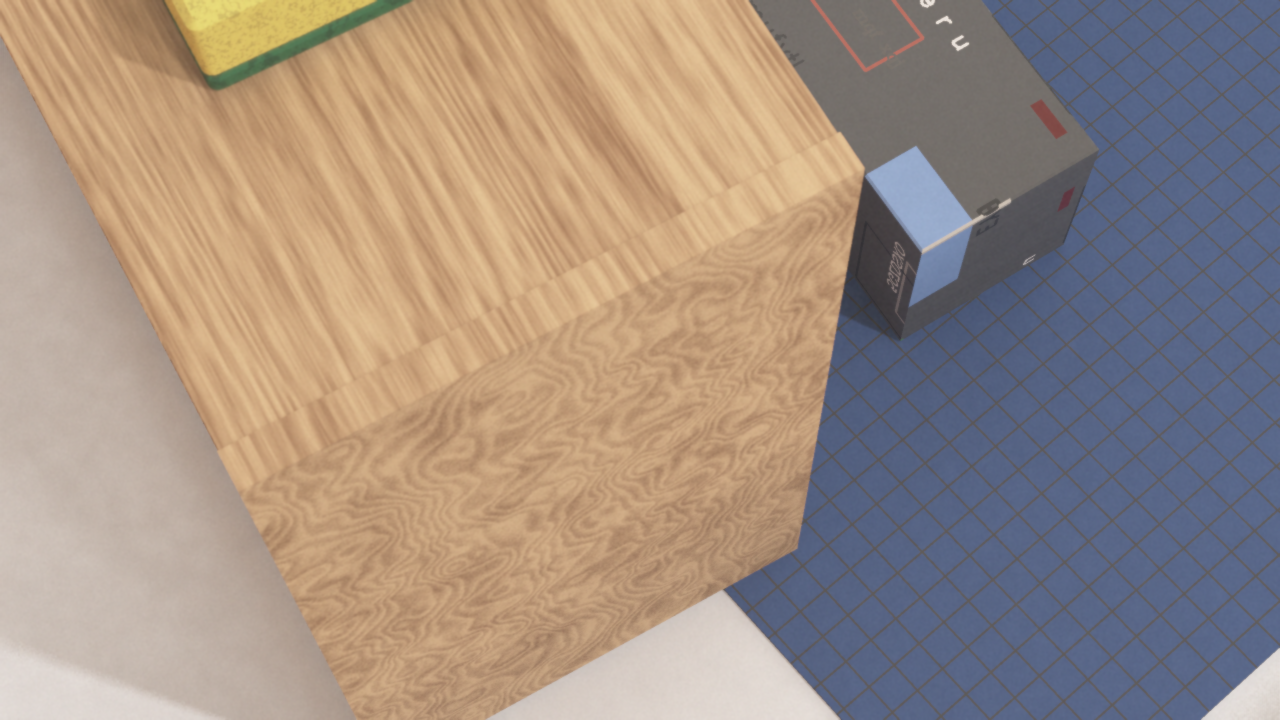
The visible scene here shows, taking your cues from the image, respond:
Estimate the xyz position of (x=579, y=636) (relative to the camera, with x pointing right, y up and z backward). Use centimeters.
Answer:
(-1.9, -8.7, -72.4)

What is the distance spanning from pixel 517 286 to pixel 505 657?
22.4cm

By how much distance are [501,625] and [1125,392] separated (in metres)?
0.251

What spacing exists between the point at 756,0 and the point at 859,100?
0.166 ft

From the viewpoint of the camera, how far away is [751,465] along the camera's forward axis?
663 millimetres

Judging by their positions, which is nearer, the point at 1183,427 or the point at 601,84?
the point at 601,84

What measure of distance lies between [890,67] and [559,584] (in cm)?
21.5

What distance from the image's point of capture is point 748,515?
0.706 meters

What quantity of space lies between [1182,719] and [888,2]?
0.256 metres

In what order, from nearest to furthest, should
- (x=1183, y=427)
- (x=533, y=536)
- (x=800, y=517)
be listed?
1. (x=533, y=536)
2. (x=800, y=517)
3. (x=1183, y=427)

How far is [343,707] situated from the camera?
75.4 centimetres

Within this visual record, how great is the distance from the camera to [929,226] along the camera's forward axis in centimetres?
73.6

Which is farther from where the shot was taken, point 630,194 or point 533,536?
point 533,536

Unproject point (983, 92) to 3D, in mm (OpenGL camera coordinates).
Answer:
(113, 88, -754)

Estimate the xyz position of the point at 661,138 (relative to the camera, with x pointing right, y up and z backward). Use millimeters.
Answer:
(5, 50, -518)

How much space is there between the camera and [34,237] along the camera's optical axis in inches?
32.32

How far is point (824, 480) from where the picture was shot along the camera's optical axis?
0.781 metres

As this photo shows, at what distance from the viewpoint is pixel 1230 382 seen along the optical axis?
0.794 metres

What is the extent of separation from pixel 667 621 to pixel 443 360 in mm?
286

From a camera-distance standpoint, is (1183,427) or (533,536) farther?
(1183,427)

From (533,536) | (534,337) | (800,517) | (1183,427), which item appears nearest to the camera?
(534,337)

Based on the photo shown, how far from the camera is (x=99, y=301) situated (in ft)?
2.661

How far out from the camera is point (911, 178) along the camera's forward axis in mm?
742
